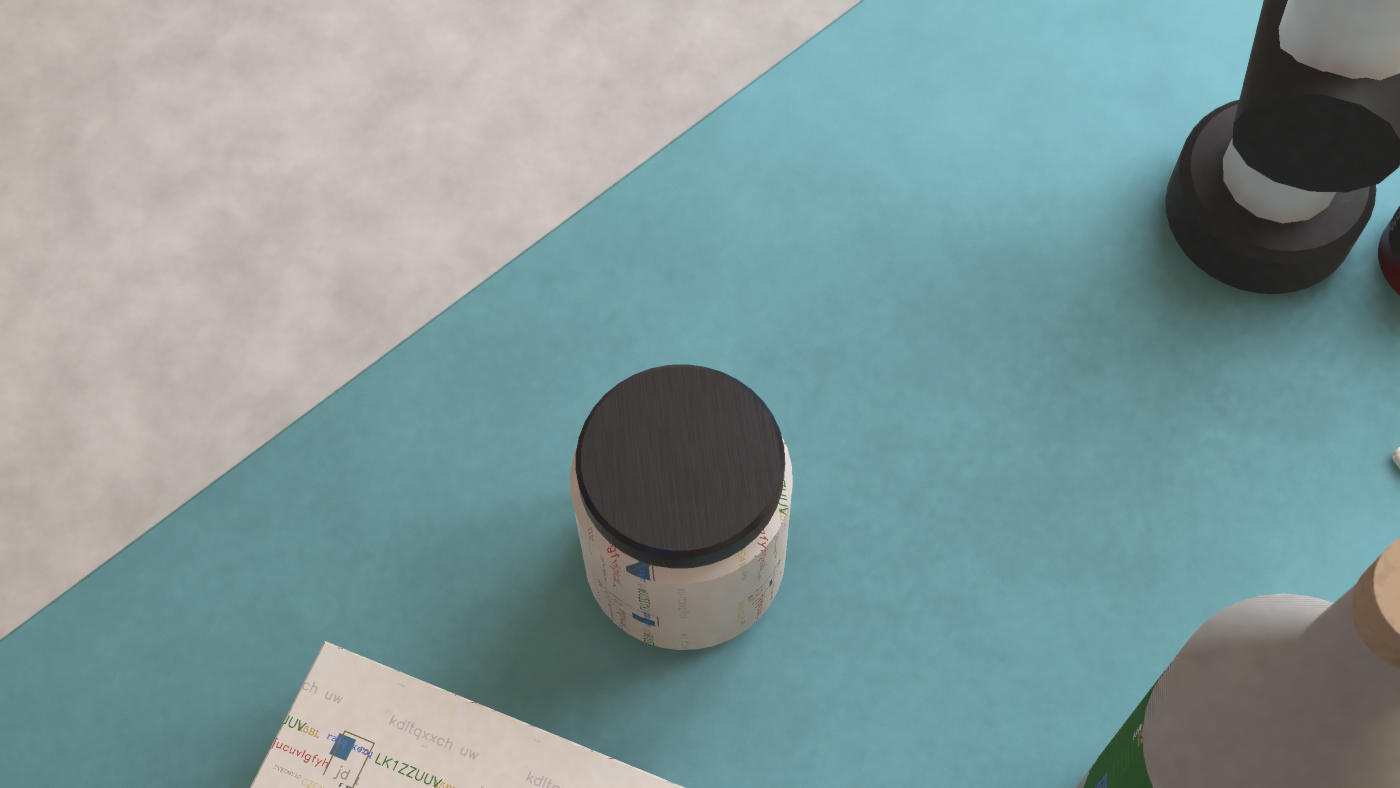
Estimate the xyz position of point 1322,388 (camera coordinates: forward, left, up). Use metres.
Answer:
(0.790, -0.263, 0.002)

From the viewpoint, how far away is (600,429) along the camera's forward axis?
26.34 inches

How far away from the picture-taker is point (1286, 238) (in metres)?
0.78

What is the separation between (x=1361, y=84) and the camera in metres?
0.69

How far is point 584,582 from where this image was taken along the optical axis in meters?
0.76

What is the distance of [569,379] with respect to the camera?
2.608 ft

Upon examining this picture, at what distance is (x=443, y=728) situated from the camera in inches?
26.76

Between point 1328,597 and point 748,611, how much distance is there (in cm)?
23.5

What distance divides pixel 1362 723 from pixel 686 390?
0.27 m

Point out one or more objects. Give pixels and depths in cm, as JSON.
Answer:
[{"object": "jar", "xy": [682, 505], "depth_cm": 65.6}]

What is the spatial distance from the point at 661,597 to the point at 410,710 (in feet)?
0.33

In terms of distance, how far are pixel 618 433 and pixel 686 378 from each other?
0.03 m

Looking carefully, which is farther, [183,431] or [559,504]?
[183,431]

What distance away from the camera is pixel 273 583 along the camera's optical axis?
75.8 centimetres

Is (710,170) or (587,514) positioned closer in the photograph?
(587,514)

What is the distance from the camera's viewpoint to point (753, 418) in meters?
0.67

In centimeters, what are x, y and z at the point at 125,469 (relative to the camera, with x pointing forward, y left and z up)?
(160.4, 49.2, -6.5)

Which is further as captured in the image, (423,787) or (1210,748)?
(423,787)
